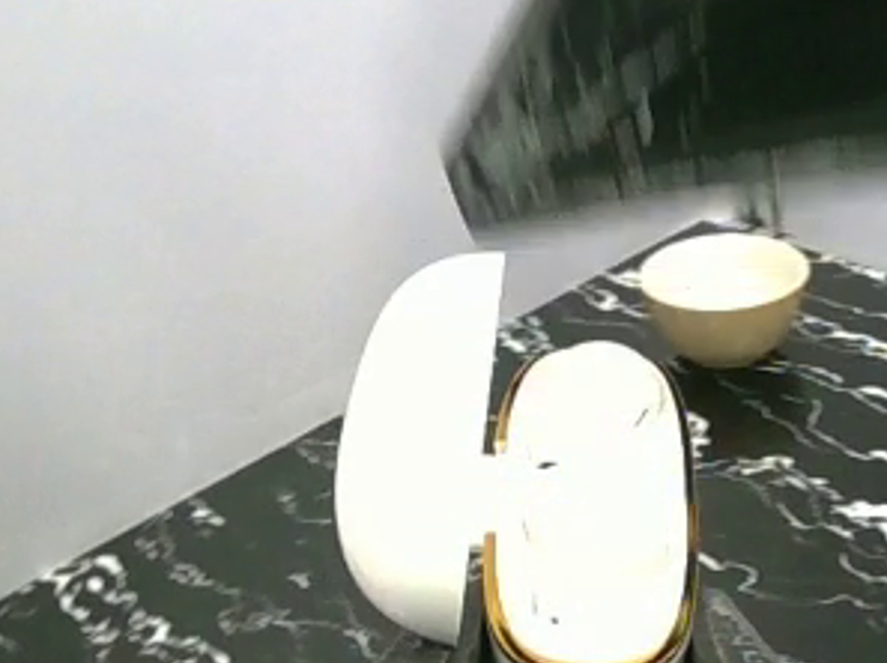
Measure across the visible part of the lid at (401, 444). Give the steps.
Actual size: about 1.5 cm
Endpoints: (340, 441), (483, 450)
Size in pixels = sqrt((483 - 340)^2 + (450 - 441)^2) = 143 px
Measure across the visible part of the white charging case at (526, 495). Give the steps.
Actual size: about 4.9 cm
Endpoints: (371, 339), (685, 654)
Size in pixels = sqrt((685 - 371)^2 + (654 - 339)^2) = 445 px
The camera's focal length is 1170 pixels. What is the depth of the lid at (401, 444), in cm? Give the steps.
Depth = focal length * actual size / size in pixels = 1170 * 1.5 / 143 = 12.3 cm
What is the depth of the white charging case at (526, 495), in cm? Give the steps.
Depth = focal length * actual size / size in pixels = 1170 * 4.9 / 445 = 12.9 cm
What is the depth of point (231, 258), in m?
0.713
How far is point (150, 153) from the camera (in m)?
0.652
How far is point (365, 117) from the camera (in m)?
0.743
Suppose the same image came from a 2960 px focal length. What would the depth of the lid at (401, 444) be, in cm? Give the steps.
Depth = focal length * actual size / size in pixels = 2960 * 1.5 / 143 = 31.0 cm
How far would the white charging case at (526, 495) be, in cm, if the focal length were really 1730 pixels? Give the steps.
Depth = focal length * actual size / size in pixels = 1730 * 4.9 / 445 = 19.0 cm
